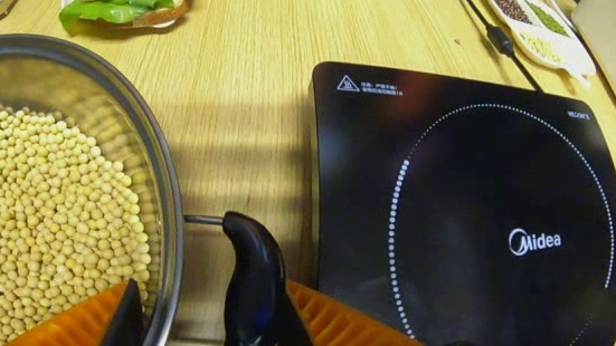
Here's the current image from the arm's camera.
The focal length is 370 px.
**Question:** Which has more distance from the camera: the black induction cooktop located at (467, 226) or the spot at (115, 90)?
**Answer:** black induction cooktop located at (467, 226)

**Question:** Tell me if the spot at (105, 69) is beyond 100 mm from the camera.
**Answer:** Yes.

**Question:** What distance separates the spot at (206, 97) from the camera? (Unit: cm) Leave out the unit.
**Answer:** 22.7

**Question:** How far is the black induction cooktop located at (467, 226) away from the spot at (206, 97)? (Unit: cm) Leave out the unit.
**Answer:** 18.6

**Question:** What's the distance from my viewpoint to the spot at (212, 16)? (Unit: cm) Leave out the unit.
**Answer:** 26.9

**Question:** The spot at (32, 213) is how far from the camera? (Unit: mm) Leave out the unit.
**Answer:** 154

